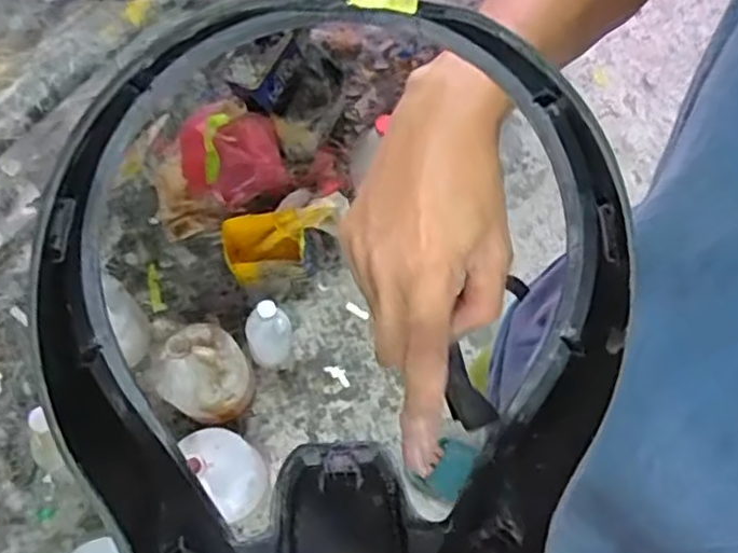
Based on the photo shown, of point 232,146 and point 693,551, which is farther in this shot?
point 232,146

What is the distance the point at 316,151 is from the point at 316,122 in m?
0.061

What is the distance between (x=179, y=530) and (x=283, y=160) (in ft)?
4.213

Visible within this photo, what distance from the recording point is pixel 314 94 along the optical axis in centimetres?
153.0

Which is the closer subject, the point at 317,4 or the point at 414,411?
the point at 414,411

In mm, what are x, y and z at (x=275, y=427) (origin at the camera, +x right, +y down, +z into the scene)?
(-178, 289, 1372)

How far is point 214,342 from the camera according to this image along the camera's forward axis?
4.100 ft

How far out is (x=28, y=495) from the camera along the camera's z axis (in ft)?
4.359

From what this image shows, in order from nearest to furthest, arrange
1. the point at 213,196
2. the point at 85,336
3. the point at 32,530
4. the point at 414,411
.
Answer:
the point at 85,336 < the point at 414,411 < the point at 32,530 < the point at 213,196

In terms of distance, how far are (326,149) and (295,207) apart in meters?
0.221

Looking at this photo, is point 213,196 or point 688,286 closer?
point 688,286

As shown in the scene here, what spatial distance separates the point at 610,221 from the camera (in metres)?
0.271

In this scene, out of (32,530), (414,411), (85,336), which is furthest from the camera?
(32,530)

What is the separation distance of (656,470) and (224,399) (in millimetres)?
1021

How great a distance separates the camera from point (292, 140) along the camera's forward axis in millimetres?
1529

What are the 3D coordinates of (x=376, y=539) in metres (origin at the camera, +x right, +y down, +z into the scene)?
(0.003, 0.113, 0.304)

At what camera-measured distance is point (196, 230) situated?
1492mm

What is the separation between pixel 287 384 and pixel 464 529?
1.130 metres

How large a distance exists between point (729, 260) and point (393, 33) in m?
1.487

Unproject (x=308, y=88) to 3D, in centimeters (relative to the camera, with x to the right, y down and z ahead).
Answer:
(-12.5, -38.7, 151.7)

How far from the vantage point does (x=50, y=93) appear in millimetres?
811

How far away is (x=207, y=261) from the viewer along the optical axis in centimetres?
151.3

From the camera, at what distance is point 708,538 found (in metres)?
0.302
